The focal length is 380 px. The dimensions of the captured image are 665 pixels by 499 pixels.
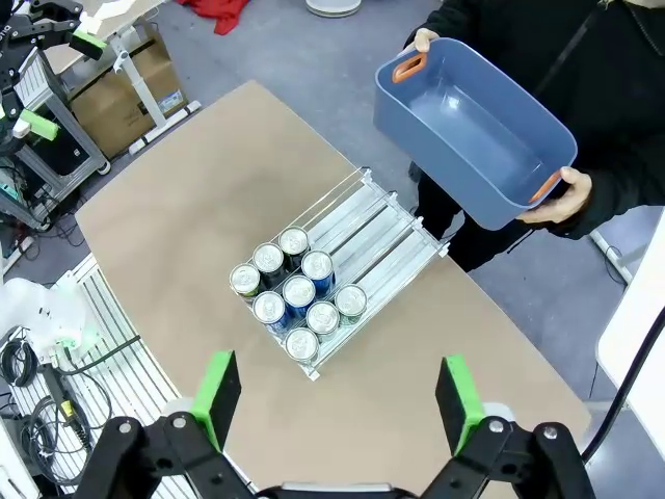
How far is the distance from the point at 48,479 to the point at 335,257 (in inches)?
38.56

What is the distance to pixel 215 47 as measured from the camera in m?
2.12

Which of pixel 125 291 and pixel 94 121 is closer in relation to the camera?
pixel 125 291

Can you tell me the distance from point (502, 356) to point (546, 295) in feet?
4.04

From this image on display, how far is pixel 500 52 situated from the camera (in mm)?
530

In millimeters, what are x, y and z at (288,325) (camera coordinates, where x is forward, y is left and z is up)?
(671, 77, -120)

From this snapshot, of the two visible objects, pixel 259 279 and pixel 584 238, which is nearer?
pixel 259 279

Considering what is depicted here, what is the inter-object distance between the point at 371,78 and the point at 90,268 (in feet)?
6.05

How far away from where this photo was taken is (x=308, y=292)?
58.7 cm

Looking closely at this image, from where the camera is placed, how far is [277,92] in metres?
1.99

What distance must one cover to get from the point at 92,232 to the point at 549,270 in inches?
76.75

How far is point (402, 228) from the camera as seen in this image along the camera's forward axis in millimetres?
772

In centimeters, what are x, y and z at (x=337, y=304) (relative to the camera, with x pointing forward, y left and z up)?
(58.3, -1.0, -6.9)

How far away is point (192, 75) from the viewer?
2.03 m

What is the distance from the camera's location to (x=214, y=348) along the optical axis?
69.7 cm

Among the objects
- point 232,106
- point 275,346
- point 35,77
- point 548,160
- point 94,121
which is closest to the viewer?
point 548,160

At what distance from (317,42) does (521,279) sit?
1872 mm

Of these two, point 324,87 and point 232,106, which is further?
point 324,87

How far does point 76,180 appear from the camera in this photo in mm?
1645

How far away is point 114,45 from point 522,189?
5.406ft

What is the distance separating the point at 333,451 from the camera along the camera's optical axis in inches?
24.96

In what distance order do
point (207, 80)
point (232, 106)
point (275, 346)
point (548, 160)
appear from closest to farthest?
point (548, 160), point (275, 346), point (232, 106), point (207, 80)

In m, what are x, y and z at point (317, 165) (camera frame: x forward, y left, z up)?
(0.825, 0.030, 0.212)
